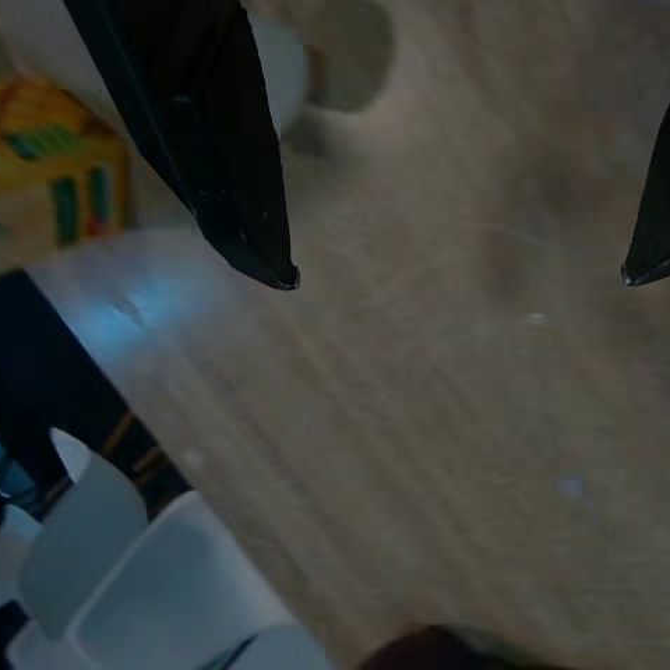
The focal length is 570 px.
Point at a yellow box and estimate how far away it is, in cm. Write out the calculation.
Pixel: (46, 166)
Edge pixels: (48, 83), (48, 254)
Apparent span = 254 - 83 = 171 px
True span ≈ 9.1 cm
Distance from the camera = focal length * true span / apparent span = 570 * 9.1 / 171 = 30.3 cm
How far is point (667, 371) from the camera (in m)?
0.193
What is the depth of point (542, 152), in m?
0.180
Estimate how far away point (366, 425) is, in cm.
30.6
